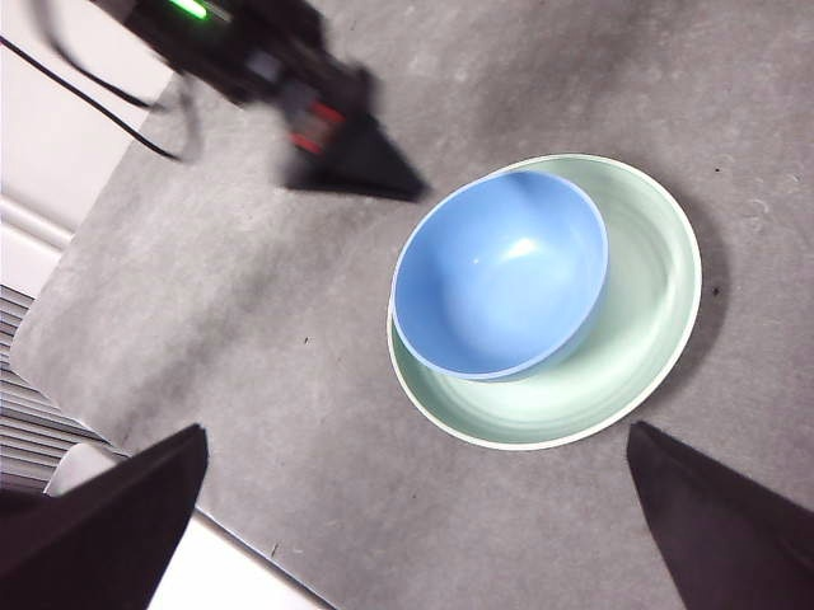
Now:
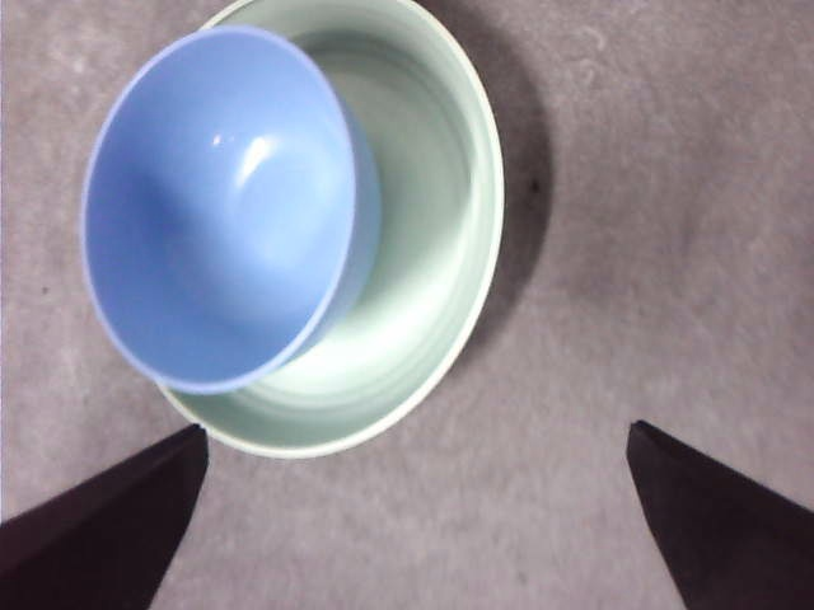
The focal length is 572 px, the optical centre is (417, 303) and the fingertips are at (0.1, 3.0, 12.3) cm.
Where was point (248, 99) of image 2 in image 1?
[523, 218]
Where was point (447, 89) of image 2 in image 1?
[653, 225]
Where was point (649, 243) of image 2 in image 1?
[803, 331]
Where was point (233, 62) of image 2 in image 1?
[524, 193]
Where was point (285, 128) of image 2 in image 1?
[545, 238]
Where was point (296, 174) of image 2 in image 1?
[543, 269]
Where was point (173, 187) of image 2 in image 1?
[445, 269]
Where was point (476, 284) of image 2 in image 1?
[670, 350]
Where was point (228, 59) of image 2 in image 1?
[522, 190]
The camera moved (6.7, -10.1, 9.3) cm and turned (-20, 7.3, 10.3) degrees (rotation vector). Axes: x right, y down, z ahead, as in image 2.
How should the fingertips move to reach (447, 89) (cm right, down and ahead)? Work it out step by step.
In image 1: (653, 225)
Lens distortion: small
Without the rotation = (653, 225) rotated by (20, -7.3, -10.3) degrees = (558, -29)
Parallax in y = -29 - 89 = -118 px
Pixels from centre = -29 - 303 = -332 px
Depth = (focal length * move down - pixels from centre * move ahead) / parallax = (572 * (-10.1) - (-332) * 9.3) / (-118) = (-5777.2 - (-3087.6)) / (-118) = -2689.6 / (-118) = 22.8 cm
Right of the camera = (x - centre x) * depth / focal length = (447 - 417) * 22.8 / 572 = 1.2 cm
Down from the camera = (y - centre y) * depth / focal length = (89 - 303) * 22.8 / 572 = -8.5 cm
From the fingertips = (right, down, depth) - fingertips = (1.2, -8.5, 22.8) - (0.1, 3.0, 12.3) = (1.1, -11.5, 10.5) cm
Would closing now pinch that exact spot? no
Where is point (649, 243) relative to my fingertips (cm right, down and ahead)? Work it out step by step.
In image 1: (803, 331)
Lens distortion: small
Without the rotation = (803, 331) rotated by (20, -7.3, -10.3) degrees = (706, 68)
Parallax in y = 68 - 243 = -175 px
Pixels from centre = 68 - 303 = -235 px
Depth = (focal length * move down - pixels from centre * move ahead) / parallax = (572 * (-10.1) - (-235) * 9.3) / (-175) = (-5777.2 - (-2185.5)) / (-175) = -3591.7 / (-175) = 20.5 cm
Right of the camera = (x - centre x) * depth / focal length = (649 - 417) * 20.5 / 572 = 8.3 cm
Down from the camera = (y - centre y) * depth / focal length = (243 - 303) * 20.5 / 572 = -2.2 cm
From the fingertips = (right, down, depth) - fingertips = (8.3, -2.2, 20.5) - (0.1, 3.0, 12.3) = (8.2, -5.2, 8.2) cm
Would closing now pinch that exact spot? no
